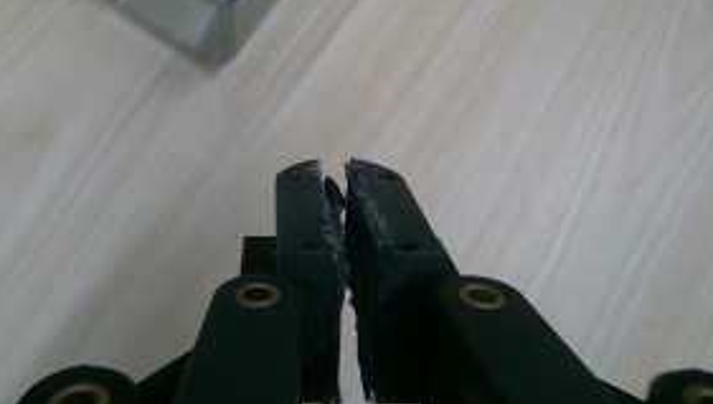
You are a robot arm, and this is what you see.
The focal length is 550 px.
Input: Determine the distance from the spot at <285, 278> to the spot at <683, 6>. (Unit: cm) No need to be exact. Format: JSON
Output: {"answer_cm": 21}
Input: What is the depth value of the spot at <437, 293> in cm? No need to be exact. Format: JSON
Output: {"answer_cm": 8}
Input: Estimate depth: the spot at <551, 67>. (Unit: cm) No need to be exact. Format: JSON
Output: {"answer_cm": 20}
